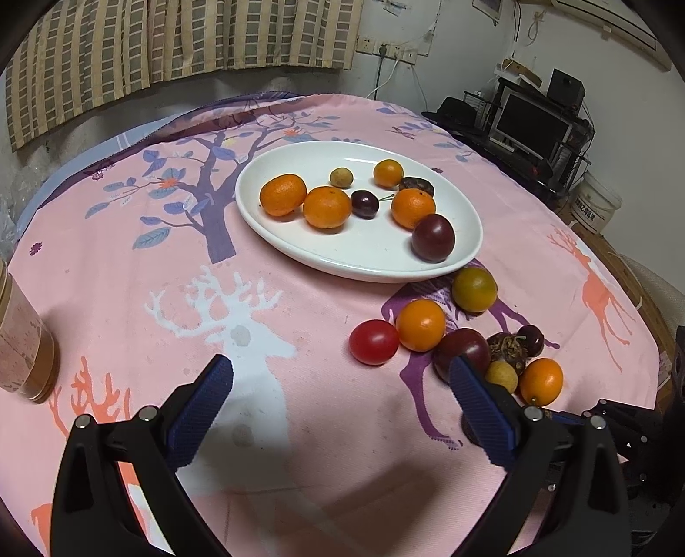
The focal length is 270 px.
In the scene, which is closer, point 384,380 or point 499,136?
point 384,380

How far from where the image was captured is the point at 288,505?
3.98 inches

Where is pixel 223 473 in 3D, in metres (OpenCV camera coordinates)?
(-0.065, 0.106, 0.106)

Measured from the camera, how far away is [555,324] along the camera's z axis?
214 millimetres

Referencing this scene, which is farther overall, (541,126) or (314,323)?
(541,126)

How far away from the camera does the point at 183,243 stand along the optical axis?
0.214 metres

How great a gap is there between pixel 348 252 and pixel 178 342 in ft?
0.499

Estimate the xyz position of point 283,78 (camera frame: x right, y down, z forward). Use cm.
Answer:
(-23.3, -80.3, 83.6)

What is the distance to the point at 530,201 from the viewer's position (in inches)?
15.55

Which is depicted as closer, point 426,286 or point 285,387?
point 285,387

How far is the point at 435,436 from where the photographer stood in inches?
5.43

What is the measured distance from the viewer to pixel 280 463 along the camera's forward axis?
4.63 inches

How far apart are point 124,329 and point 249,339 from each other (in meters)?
0.102

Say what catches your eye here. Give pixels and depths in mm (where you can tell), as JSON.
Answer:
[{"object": "cherry tomato", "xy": [374, 342], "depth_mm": 156}, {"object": "white plate", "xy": [430, 269]}, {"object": "pink table", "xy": [127, 267], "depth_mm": 183}]

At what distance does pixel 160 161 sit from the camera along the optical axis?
30.5 cm

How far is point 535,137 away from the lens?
3.352 feet

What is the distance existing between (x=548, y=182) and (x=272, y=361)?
119.6 cm

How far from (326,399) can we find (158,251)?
0.193 m
